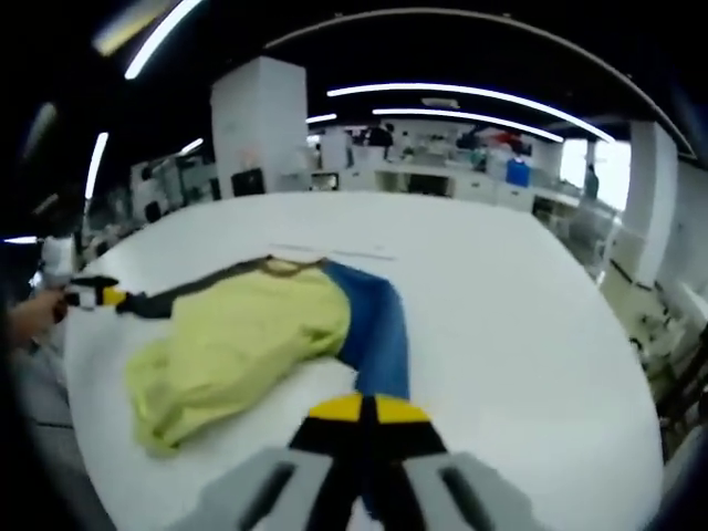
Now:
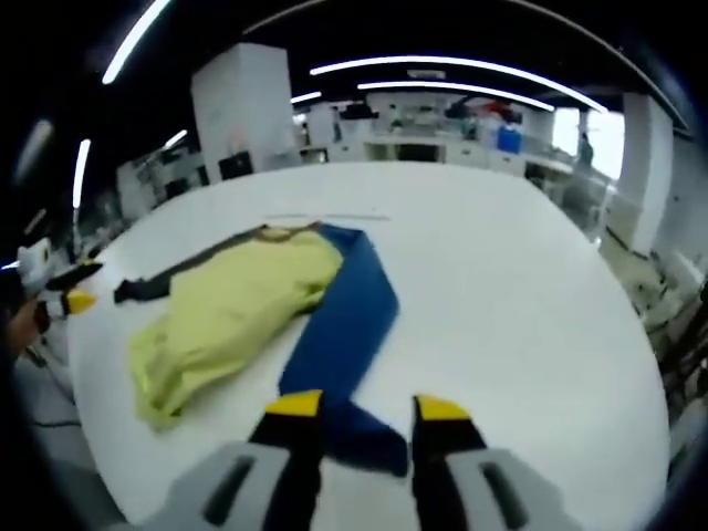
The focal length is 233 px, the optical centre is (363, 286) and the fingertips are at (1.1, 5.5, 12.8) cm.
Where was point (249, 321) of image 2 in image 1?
[252, 363]
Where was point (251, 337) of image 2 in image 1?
[253, 381]
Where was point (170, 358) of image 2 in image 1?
[171, 392]
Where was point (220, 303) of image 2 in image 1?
[222, 338]
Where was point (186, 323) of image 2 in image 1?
[187, 354]
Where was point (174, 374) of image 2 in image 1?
[174, 408]
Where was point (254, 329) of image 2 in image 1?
[257, 372]
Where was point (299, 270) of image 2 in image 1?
[304, 312]
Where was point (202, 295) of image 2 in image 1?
[204, 327]
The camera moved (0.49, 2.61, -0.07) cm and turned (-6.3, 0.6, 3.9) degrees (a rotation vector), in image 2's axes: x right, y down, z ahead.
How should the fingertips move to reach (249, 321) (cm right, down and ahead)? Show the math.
Same point in image 1: (252, 363)
Lens distortion: too large to triangulate
Estimated depth ≈ 18.4 cm
Right of the camera ≈ -9.9 cm
Down from the camera ≈ 3.0 cm
Offset = (right, down, depth) − fingertips = (-9.9, 3.0, 18.4) − (1.1, 5.5, 12.8) = (-11.0, -2.5, 5.6) cm
Between the fingers? no
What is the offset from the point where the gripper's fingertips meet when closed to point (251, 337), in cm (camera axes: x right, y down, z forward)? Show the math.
Same point in image 1: (253, 381)
Lens distortion: too large to triangulate
Estimated depth ≈ 18.1 cm
Right of the camera ≈ -9.6 cm
Down from the camera ≈ 4.4 cm
Offset = (right, down, depth) − fingertips = (-9.6, 4.4, 18.1) − (1.1, 5.5, 12.8) = (-10.7, -1.1, 5.3) cm
Between the fingers? no
